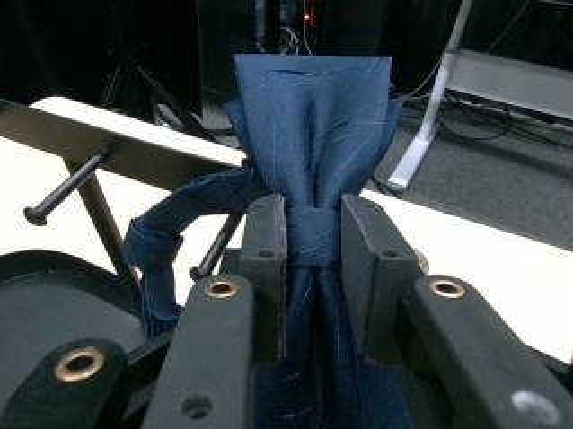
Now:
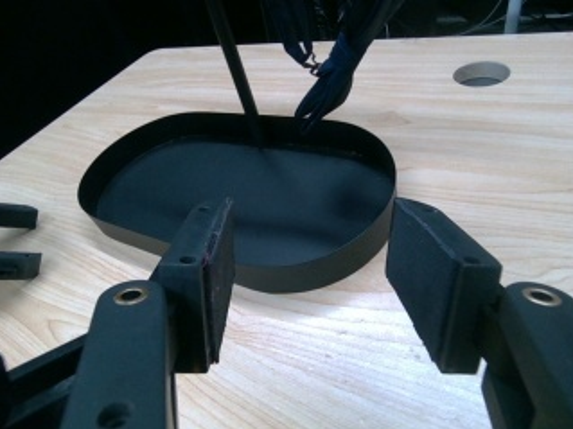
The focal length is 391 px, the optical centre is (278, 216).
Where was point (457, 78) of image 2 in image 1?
hidden
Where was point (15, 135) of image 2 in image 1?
out of view
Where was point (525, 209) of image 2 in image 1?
out of view
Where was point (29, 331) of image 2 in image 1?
out of view
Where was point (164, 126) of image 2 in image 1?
[27, 259]
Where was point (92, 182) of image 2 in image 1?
out of view
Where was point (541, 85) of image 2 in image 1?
hidden
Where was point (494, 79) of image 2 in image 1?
hidden
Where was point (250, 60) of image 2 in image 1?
hidden
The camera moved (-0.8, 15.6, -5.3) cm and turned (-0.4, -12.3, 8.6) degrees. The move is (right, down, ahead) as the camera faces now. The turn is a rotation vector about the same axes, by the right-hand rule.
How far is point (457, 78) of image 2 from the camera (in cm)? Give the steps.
Match in image 1: hidden, so can't triangulate
Depth by eye ~ 39.3 cm
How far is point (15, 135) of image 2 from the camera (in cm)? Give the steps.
Match in image 1: out of view, so can't triangulate
Depth by eye ~ 98.5 cm
